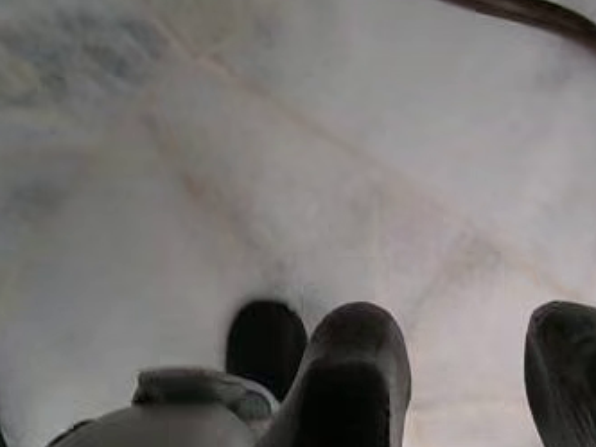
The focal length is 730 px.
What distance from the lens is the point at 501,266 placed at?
643mm

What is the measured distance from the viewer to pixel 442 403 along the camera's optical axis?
0.64m

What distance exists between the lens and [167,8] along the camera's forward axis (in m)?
0.67

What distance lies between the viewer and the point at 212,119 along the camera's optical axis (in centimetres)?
66.2

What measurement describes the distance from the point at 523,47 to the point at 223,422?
541 mm

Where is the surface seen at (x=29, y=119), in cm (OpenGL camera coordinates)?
(-23.0, 8.9, -66.9)

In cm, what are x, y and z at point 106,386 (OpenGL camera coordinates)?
(-16.5, -14.4, -64.9)

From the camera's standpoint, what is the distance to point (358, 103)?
65.8cm

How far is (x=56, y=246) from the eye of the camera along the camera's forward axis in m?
0.66

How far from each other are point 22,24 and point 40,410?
33.6cm

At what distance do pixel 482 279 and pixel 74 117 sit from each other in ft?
1.27

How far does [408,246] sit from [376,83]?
5.90 inches

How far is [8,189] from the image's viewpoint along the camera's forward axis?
66.6 centimetres

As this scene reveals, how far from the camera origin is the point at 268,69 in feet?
2.17

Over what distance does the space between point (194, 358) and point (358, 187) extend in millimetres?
209

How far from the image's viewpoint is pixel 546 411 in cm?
9.7

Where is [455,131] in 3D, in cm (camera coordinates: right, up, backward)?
(14.3, 8.3, -65.3)

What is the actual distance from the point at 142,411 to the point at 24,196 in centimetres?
48.9
